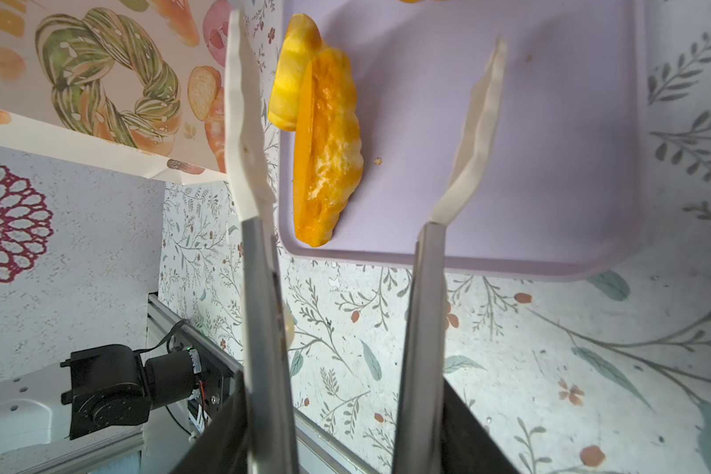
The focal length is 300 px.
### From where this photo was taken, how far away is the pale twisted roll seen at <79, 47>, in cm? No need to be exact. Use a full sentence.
The camera sees the pale twisted roll seen at <79, 47> at a depth of 24 cm.

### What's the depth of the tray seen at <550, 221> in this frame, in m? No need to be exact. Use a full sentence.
The camera is separated from the tray seen at <550, 221> by 0.15 m.

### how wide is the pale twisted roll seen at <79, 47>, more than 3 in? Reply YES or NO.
YES

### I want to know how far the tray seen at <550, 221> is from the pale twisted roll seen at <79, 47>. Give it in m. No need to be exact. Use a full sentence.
A straight line from the tray seen at <550, 221> to the pale twisted roll seen at <79, 47> would be 0.35 m long.

